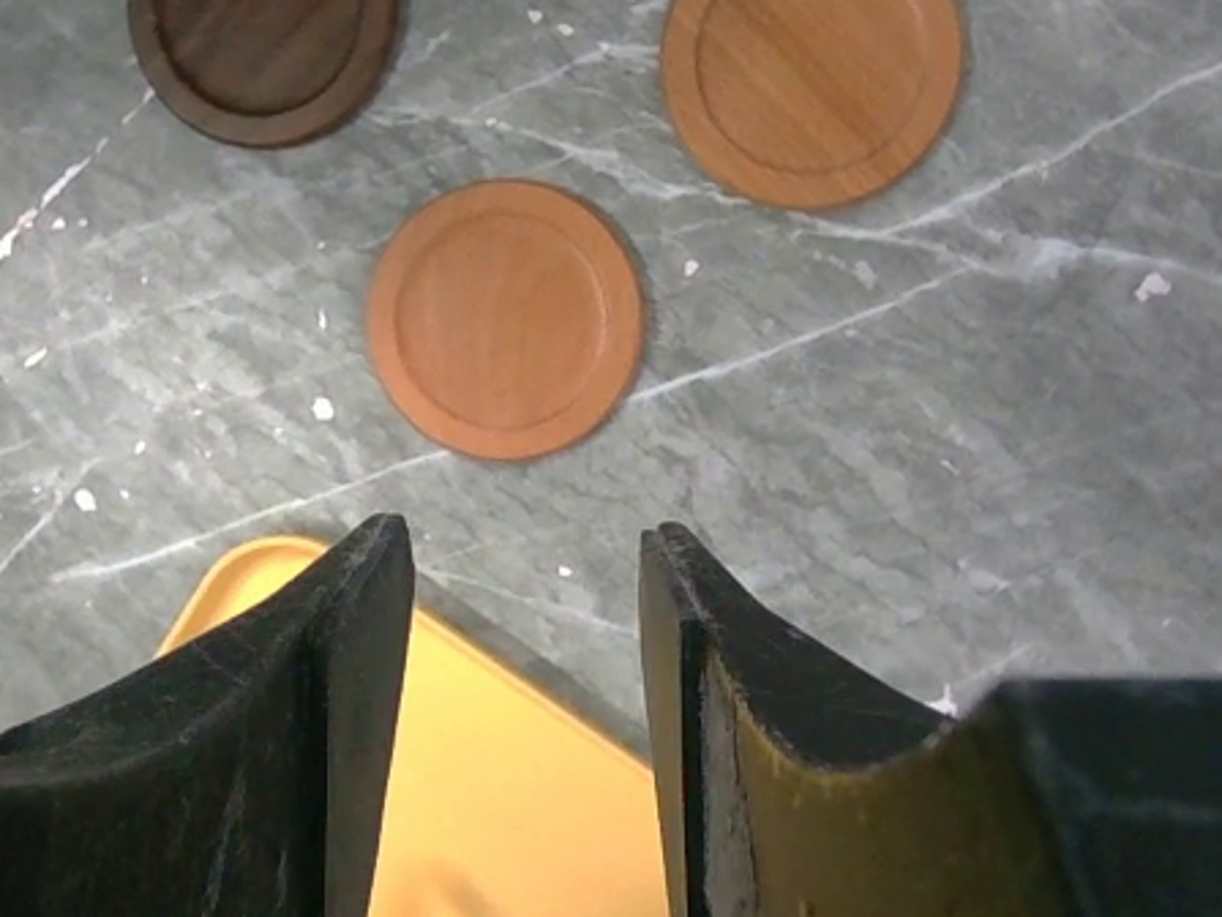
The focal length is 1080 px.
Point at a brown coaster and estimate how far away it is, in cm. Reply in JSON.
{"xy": [814, 34], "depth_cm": 32.3}
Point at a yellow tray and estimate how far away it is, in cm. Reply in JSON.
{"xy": [519, 888], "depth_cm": 37.3}
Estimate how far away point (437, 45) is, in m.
0.34
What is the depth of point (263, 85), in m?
0.34
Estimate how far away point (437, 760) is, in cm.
37.1
